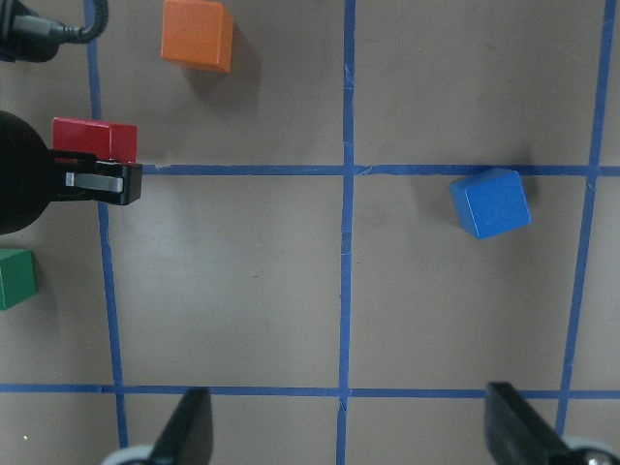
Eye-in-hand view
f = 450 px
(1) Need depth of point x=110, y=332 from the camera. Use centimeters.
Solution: 48.1cm.
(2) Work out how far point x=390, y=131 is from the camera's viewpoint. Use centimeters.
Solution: 43.4cm.
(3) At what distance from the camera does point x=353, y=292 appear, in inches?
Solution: 18.3in.
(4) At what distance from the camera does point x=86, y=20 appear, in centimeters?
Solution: 42.1cm.
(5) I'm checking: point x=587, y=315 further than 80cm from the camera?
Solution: No.
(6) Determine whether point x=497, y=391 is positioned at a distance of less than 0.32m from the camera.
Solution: Yes.
